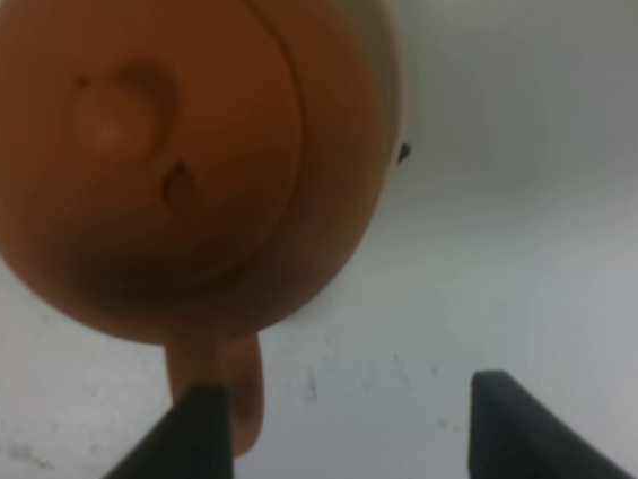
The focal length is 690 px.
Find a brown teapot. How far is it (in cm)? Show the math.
Position in the image: (177, 125)
Endpoints: (5, 1), (339, 270)
Size in the image = sqrt((339 - 5)^2 + (270 - 1)^2) = 429 px
True size ≈ 7.9 cm
Distance from the camera = focal length * true size / size in the image = 690 * 7.9 / 429 = 12.7 cm
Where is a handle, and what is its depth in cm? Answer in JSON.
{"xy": [198, 360], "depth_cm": 13.5}
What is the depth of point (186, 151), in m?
0.12
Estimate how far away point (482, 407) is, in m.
0.11
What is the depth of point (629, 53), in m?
0.18
